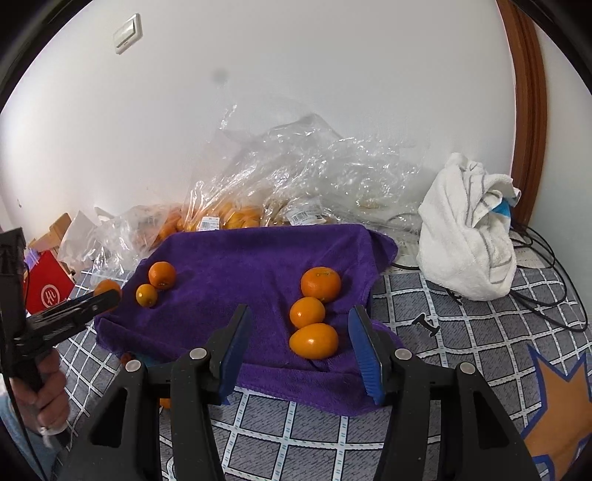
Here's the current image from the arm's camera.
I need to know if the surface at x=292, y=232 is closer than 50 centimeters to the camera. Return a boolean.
true
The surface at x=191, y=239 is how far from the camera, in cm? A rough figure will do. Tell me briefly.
The surface at x=191, y=239 sits 36 centimeters from the camera.
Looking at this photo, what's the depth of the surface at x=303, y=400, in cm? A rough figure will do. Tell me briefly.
The surface at x=303, y=400 is at a depth of 15 centimeters.
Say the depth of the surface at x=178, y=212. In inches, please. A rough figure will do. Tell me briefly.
The surface at x=178, y=212 is at a depth of 18 inches.
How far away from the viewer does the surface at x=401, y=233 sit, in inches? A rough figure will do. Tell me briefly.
The distance between the lens and the surface at x=401, y=233 is 13 inches.
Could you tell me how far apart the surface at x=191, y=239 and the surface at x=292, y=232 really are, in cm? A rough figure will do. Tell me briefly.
A string stretched from the surface at x=191, y=239 to the surface at x=292, y=232 would measure 18 centimeters.
